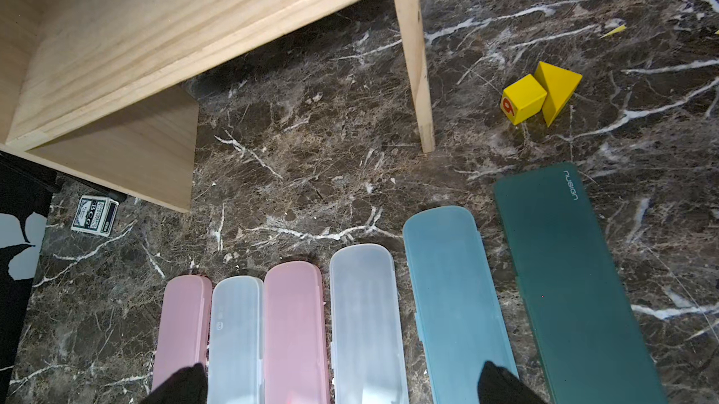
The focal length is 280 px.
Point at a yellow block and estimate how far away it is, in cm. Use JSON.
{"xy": [523, 96], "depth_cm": 28.9}
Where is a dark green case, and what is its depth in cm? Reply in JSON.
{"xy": [596, 359], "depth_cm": 22.3}
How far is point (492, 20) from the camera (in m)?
0.354
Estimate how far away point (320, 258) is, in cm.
36.2
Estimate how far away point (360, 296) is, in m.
0.313
